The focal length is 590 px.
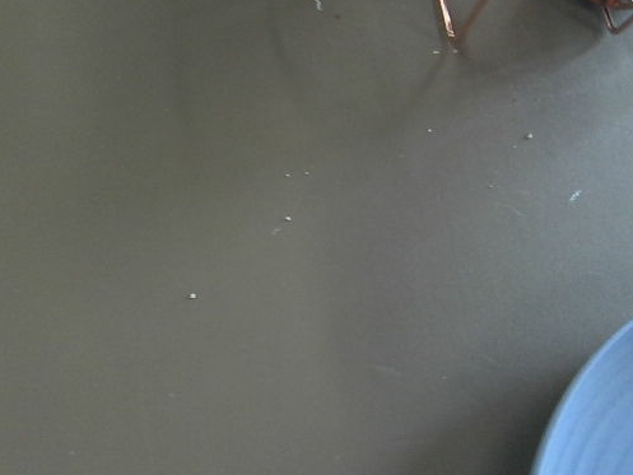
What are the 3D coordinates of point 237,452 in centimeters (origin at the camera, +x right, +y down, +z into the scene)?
(-2.9, 8.0, 22.2)

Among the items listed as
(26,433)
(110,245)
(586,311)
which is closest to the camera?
(26,433)

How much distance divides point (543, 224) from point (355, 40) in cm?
12.1

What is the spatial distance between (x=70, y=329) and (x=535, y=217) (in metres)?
0.199

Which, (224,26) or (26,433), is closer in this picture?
(26,433)

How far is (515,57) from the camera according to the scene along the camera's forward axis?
0.284 metres

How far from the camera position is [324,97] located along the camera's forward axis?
0.868 feet

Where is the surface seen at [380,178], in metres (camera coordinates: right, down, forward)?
(0.028, -0.026, 0.258)

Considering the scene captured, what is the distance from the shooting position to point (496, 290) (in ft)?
0.827

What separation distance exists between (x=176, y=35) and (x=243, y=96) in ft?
0.133

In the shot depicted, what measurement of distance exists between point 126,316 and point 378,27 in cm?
17.1

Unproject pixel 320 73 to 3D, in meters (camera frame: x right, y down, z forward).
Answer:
(0.002, -0.074, 0.267)

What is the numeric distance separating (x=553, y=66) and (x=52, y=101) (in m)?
0.229

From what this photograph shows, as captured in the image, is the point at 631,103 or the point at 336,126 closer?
the point at 336,126

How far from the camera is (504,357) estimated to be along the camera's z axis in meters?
0.245

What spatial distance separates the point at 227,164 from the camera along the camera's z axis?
0.250m

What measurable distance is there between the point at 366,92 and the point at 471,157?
0.057m

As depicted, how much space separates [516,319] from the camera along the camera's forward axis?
250mm

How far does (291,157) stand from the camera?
255 millimetres

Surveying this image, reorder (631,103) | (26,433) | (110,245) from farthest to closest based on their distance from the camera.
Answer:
(631,103), (110,245), (26,433)

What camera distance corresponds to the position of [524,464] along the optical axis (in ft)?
0.775

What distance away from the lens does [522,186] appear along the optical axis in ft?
0.874

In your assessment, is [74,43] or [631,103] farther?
[631,103]
